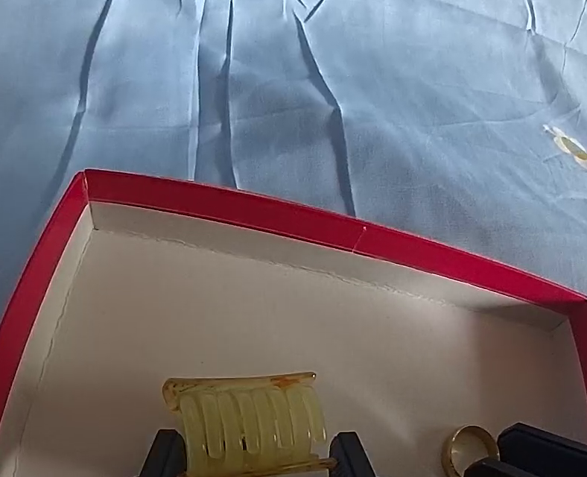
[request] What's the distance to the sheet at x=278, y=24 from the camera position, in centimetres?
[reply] 28.2 cm
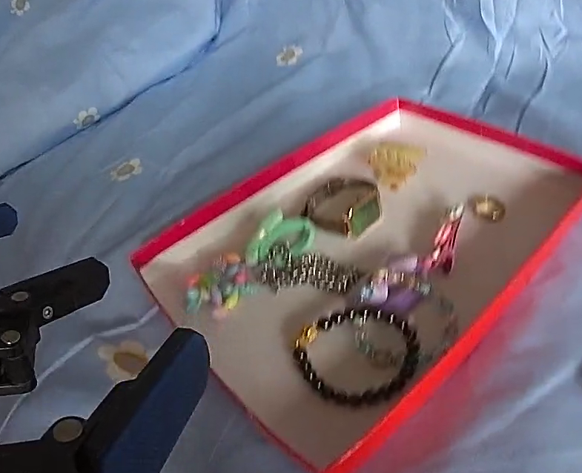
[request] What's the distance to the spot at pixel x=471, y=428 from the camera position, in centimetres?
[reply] 18.6 cm
